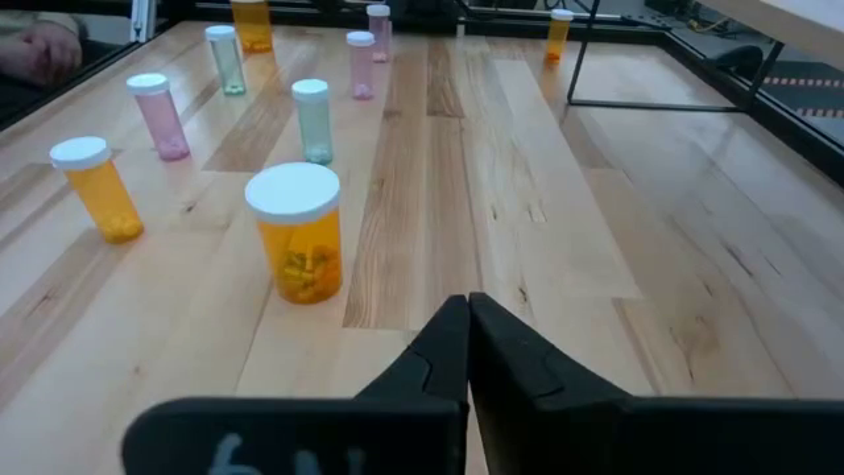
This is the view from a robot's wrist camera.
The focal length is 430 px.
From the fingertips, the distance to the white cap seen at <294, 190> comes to 12.9 centimetres.
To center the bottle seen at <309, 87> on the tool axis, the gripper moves 9.8 centimetres left and 5.0 centimetres up.
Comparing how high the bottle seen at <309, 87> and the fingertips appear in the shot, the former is higher.
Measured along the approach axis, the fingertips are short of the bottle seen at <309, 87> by 23.4 centimetres.
